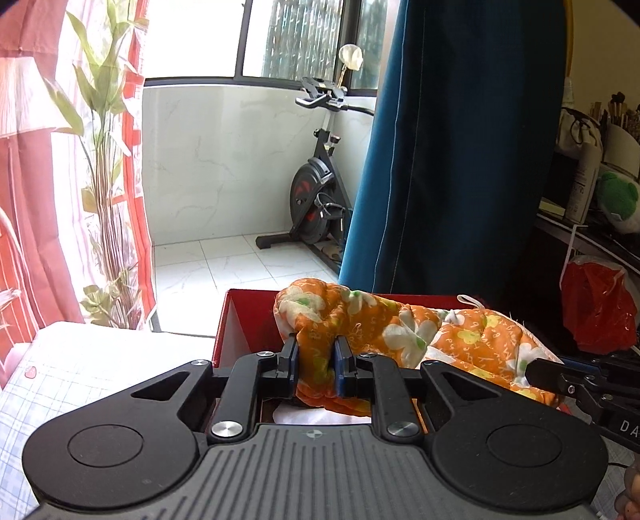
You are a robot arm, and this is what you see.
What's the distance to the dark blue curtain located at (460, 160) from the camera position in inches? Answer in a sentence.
I'd estimate 13.6 in.
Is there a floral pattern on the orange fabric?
Yes, the orange fabric has a floral pattern.
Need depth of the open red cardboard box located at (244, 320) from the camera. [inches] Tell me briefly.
Close to 12.1 in.
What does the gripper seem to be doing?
Handling orange floral fabric at a red box
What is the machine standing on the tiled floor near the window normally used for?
It is used for indoor cycling exercise.
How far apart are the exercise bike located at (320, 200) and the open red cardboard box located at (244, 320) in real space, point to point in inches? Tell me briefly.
approx 41.3 in
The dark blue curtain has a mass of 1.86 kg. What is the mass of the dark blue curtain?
1.86 kg
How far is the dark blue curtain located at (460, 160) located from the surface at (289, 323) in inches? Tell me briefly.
~13.2 in
